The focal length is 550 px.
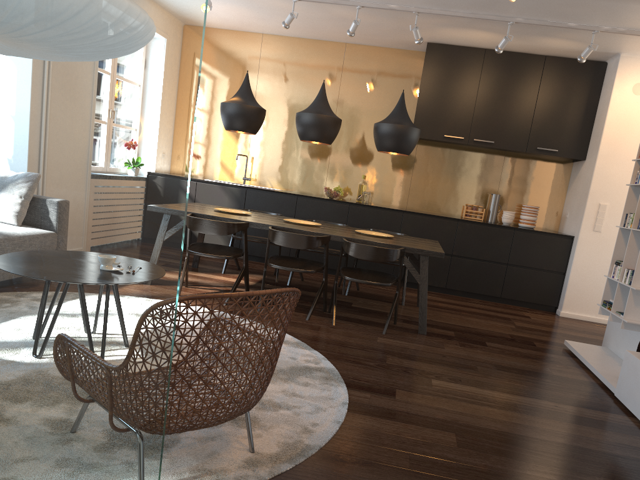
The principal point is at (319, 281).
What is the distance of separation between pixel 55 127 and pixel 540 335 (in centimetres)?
486

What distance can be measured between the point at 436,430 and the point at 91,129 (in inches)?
87.1

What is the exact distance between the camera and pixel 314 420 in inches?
101

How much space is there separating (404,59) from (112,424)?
664 cm

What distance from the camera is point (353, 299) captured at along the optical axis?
17.8 feet

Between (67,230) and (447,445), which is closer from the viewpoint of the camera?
(67,230)

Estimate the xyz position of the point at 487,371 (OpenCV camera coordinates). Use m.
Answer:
(1.13, 0.61, 3.73)

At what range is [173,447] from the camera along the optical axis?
7.03 feet

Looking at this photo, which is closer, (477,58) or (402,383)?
(402,383)

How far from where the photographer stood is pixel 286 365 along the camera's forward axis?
3.24m

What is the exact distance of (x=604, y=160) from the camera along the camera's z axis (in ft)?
19.1

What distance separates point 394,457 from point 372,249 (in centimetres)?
206

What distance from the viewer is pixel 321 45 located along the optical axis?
6903 mm

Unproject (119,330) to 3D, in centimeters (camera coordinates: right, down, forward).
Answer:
(-35, 9, 97)

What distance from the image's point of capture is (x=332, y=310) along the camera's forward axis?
15.9ft

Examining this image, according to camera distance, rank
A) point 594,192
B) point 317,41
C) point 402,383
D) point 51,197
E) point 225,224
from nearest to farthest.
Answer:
point 51,197
point 402,383
point 225,224
point 594,192
point 317,41

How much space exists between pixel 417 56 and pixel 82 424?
21.9 ft

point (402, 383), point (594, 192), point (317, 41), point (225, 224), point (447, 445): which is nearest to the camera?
point (447, 445)

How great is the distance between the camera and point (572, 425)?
299 cm

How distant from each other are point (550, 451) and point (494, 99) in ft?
15.4

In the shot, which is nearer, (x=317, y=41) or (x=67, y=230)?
(x=67, y=230)

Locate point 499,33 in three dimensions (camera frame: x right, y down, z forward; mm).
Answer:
(1806, -2502, 5574)

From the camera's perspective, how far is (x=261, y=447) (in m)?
2.24
